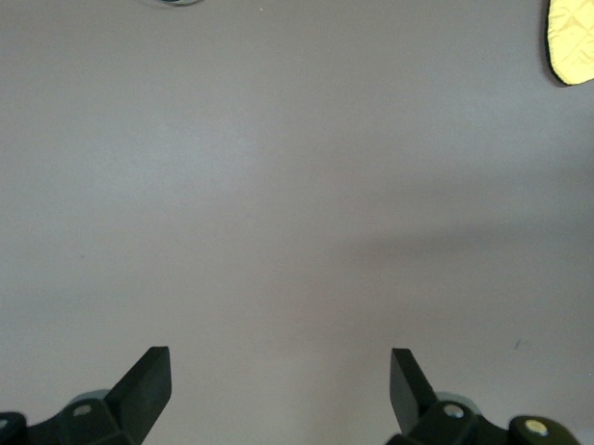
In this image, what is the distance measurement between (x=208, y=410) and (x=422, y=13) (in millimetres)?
739

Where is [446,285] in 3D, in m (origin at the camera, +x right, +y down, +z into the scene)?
(0.248, 0.105, 0.610)

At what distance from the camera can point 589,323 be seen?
612mm

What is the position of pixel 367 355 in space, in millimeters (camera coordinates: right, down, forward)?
(121, 229, 631)

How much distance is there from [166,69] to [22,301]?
459 millimetres

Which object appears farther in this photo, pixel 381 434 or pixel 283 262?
pixel 381 434

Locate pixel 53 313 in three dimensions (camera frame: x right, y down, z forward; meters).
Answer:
(-0.416, 0.156, 0.638)

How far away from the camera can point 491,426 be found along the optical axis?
106 mm

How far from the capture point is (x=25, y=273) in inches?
24.79

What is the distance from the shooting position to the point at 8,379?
2.161ft

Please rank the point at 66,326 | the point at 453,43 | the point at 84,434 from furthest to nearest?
1. the point at 66,326
2. the point at 453,43
3. the point at 84,434

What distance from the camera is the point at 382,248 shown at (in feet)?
1.981

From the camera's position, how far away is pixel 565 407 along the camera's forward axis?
24.98 inches

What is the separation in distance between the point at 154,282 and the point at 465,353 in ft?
1.769

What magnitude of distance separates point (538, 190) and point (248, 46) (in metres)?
0.506

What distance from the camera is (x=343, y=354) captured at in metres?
0.632

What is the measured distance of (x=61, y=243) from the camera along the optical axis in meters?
0.620

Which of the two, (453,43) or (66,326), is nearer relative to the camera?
(453,43)

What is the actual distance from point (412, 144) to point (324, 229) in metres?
0.191

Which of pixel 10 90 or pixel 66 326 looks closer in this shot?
pixel 10 90

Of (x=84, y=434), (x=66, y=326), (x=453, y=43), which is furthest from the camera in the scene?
(x=66, y=326)

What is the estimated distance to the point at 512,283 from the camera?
1.991ft

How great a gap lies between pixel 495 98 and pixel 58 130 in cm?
68.3
